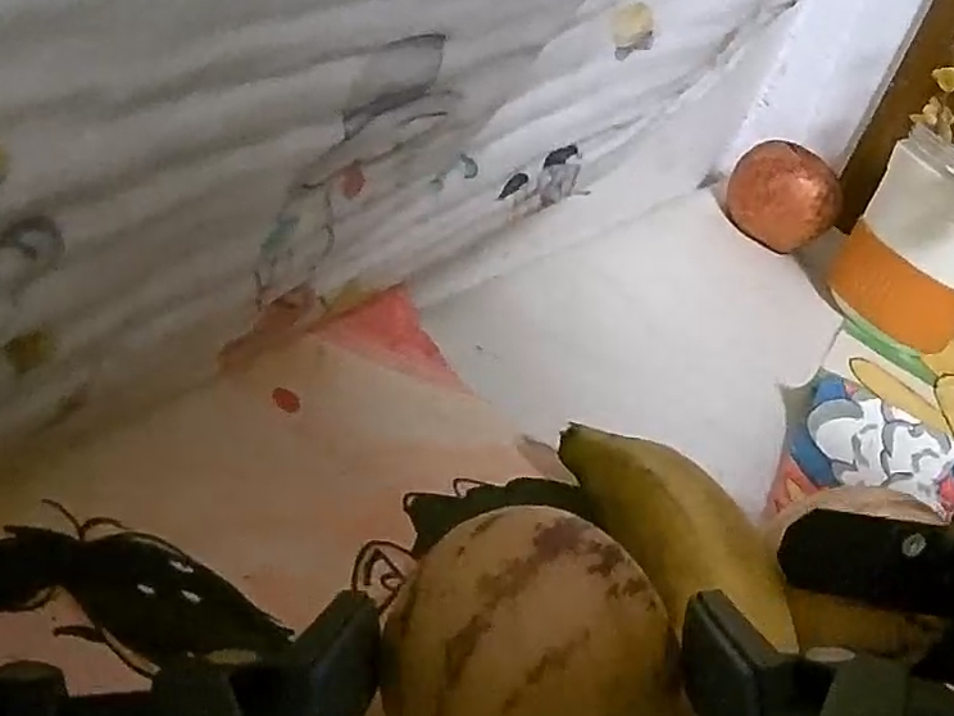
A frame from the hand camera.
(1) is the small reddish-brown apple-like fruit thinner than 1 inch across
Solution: nope
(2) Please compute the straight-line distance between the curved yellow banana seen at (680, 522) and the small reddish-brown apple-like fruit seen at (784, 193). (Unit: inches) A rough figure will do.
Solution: 13 inches
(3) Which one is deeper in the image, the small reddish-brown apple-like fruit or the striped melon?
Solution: the small reddish-brown apple-like fruit
